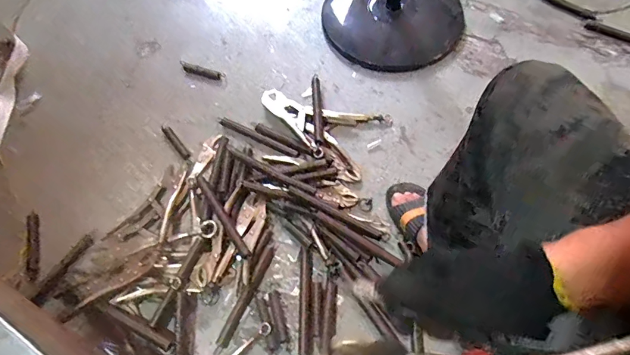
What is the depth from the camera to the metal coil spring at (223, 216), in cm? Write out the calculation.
Edges: (198, 176), (247, 257)
True size parallel to the image plane ≈ 18.9 cm
Size in the image = √((247 - 198)² + (257 - 176)²) = 95 px
Focal length ≈ 430 px
Distance from the camera = focal length · true size / size in the image = 430 · 18.9 / 95 = 85.5 cm
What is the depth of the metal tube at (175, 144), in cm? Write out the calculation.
Edges: (162, 125), (189, 159)
True size parallel to the image plane ≈ 9.6 cm
Size in the image = √((189 - 162)² + (159 - 125)²) = 43 px
Distance from the camera = focal length · true size / size in the image = 430 · 9.6 / 43 = 96.0 cm
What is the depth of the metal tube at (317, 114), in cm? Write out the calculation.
Edges: (316, 74), (319, 145)
True size parallel to the image plane ≈ 16.1 cm
Size in the image = √((319 - 316)² + (145 - 74)²) = 71 px
Distance from the camera = focal length · true size / size in the image = 430 · 16.1 / 71 = 97.5 cm
